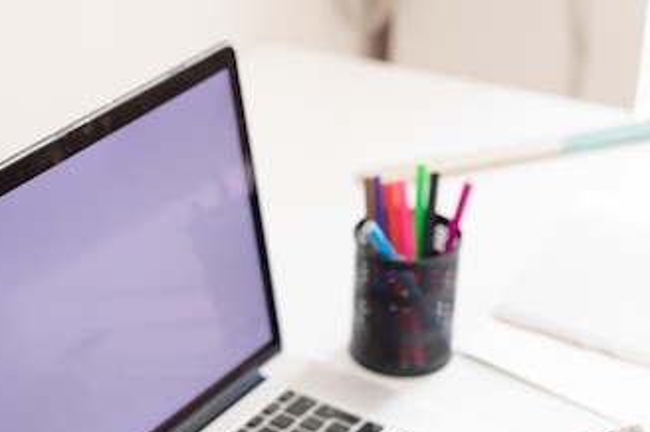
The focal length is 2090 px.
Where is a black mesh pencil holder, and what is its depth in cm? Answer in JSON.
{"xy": [403, 310], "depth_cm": 130.8}
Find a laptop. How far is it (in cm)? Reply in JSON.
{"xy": [129, 415], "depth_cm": 123.4}
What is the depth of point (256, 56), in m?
1.79
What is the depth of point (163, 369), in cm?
125.4
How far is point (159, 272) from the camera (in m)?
1.24
